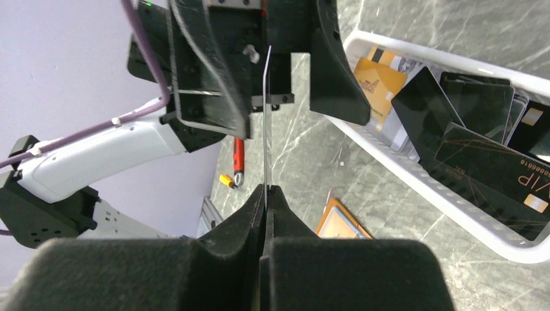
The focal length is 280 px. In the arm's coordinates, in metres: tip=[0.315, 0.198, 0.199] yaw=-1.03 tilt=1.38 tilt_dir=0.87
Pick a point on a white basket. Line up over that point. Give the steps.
White basket: pixel (522, 251)
Going straight down, the gripper lands at: (435, 207)
Gap right in the image ≈ 0.048 m
Gap up in the image ≈ -0.032 m
Image right, in the arm's axes = (cos(yaw), sin(yaw)) = (cos(-1.03), sin(-1.03)) = (0.515, -0.857)
Image up, in the arm's axes = (-sin(yaw), cos(yaw)) = (0.857, 0.515)
Move = gap right × image right + gap up × image up = 0.048 × (0.515, -0.857) + (-0.032) × (0.857, 0.515) = (-0.003, -0.058) m
New position = tip + move = (0.315, 0.198) + (-0.003, -0.058) = (0.312, 0.140) m
Length of the move = √((-0.003)² + (-0.058)²) = 0.058 m
Already lined up (within 0.02 m)? 0.058 ≥ 0.02, so no
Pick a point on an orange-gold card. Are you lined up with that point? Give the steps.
Orange-gold card: pixel (381, 80)
Going straight down, the gripper lands at: (435, 207)
Gap right in the image ≈ -0.049 m
Gap up in the image ≈ 0.148 m
Image right, in the arm's axes = (cos(yaw), sin(yaw)) = (cos(-1.03), sin(-1.03)) = (0.515, -0.857)
Image up, in the arm's axes = (-sin(yaw), cos(yaw)) = (0.857, 0.515)
Move = gap right × image right + gap up × image up = -0.049 × (0.515, -0.857) + 0.148 × (0.857, 0.515) = (0.102, 0.118) m
New position = tip + move = (0.315, 0.198) + (0.102, 0.118) = (0.417, 0.316) m
Length of the move = √(0.102² + 0.118²) = 0.156 m
Lined up (within 0.02 m)? 0.156 ≥ 0.02, so no
